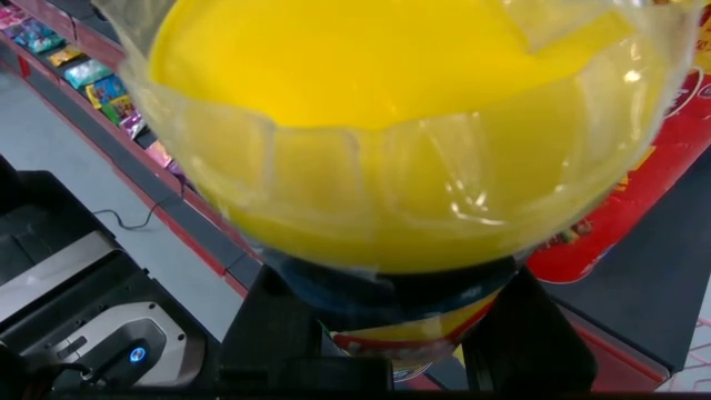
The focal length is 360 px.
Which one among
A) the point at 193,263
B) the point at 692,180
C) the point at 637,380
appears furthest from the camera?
the point at 193,263

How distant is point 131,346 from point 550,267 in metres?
0.42

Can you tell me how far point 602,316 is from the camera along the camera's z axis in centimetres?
23.4

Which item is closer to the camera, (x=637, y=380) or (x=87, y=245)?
(x=637, y=380)

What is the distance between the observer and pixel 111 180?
1505mm

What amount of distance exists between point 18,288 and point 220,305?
835 mm

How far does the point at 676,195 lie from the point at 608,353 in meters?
0.15

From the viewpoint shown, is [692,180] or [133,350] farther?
[133,350]

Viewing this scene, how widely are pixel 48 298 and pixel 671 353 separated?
0.57 metres

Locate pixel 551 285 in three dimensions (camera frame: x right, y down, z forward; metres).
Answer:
(0.139, 0.058, 0.251)

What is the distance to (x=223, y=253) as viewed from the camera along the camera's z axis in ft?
4.11

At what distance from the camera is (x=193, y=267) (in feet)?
4.23

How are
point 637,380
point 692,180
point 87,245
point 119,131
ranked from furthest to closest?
point 119,131 → point 87,245 → point 692,180 → point 637,380

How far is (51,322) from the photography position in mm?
403

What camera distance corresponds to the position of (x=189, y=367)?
0.38 meters

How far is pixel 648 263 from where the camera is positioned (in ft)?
0.83

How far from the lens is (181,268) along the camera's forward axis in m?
1.29

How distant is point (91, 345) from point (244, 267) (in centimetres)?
83.1

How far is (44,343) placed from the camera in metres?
0.39

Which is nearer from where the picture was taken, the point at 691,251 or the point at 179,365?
the point at 691,251

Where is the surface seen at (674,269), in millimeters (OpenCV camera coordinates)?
(223, 47, 248)

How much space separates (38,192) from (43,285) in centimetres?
15.6

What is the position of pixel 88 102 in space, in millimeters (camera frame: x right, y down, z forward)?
(-803, -302, 1110)
